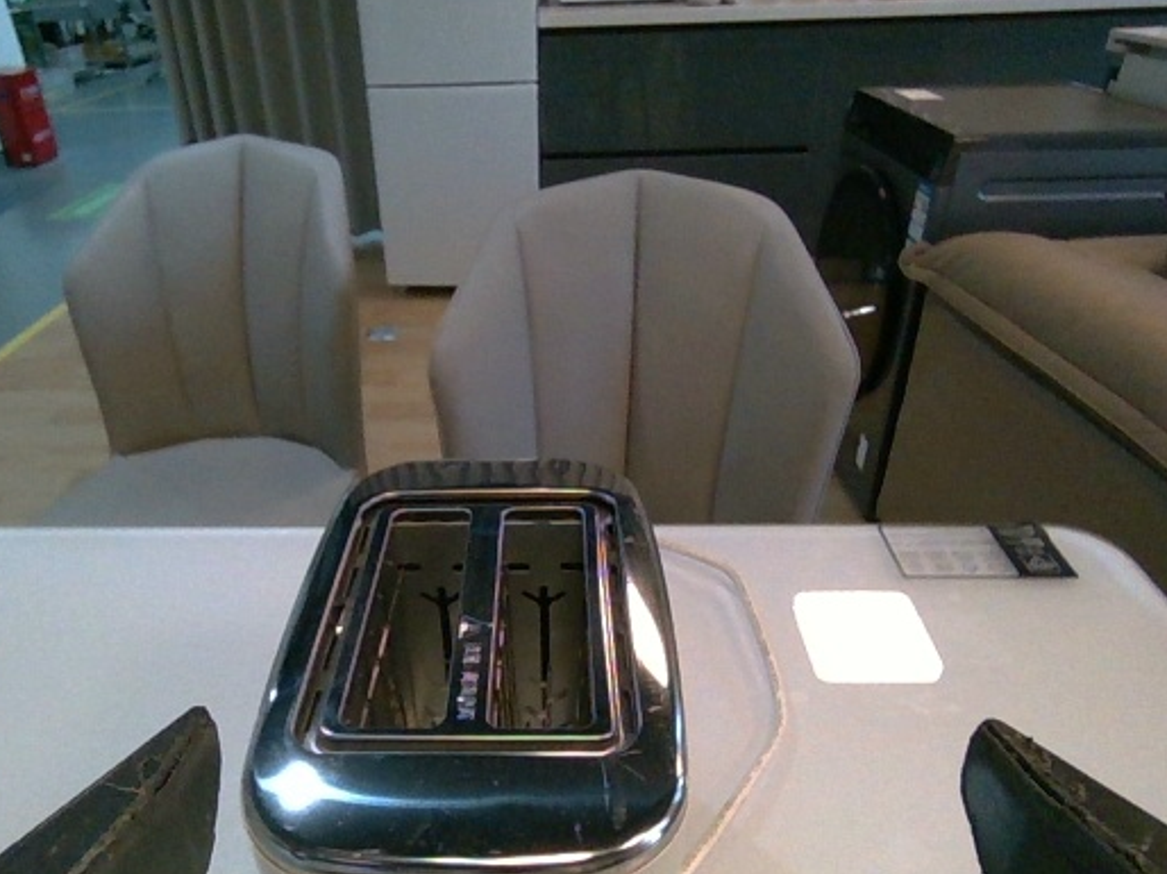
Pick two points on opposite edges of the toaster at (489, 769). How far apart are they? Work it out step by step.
Actual size: about 14.5 cm
Edge pixels: (246, 769), (684, 769)
Size in the image = 684 - 246 = 438 px
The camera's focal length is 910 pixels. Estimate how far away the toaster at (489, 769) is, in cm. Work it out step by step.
Distance = focal length * actual size / size in the image = 910 * 14.5 / 438 = 30.1 cm
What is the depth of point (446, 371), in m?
1.011
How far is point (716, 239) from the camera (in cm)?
105.6
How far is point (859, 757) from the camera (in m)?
0.555
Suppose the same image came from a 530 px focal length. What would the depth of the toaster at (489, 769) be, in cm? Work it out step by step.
Distance = focal length * actual size / size in the image = 530 * 14.5 / 438 = 17.5 cm
